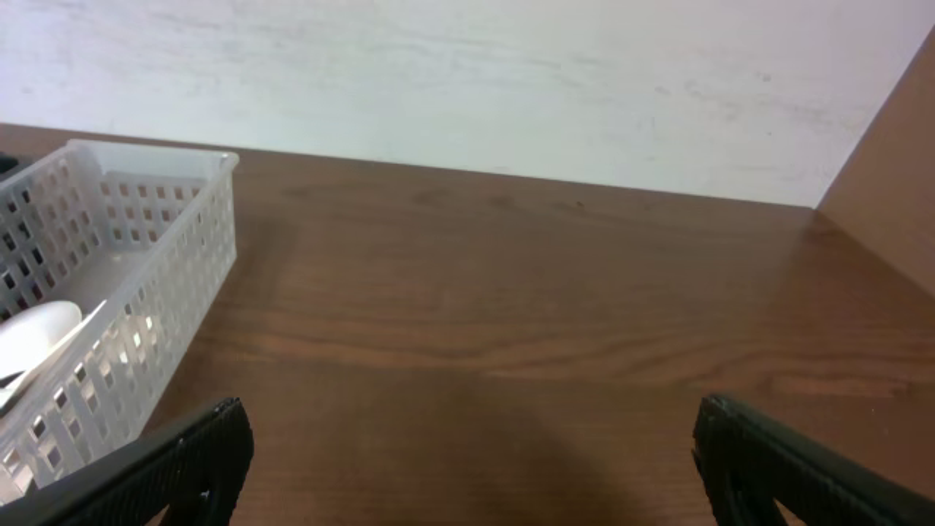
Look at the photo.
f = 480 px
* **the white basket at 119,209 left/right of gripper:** left
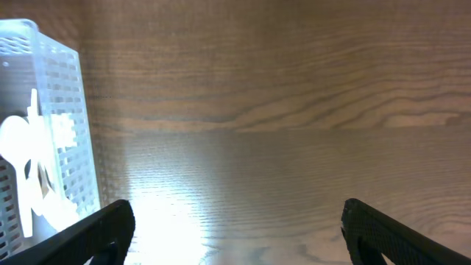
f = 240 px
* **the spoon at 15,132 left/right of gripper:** left
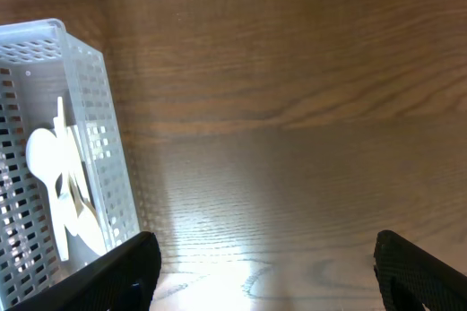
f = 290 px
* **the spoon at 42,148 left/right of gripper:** left
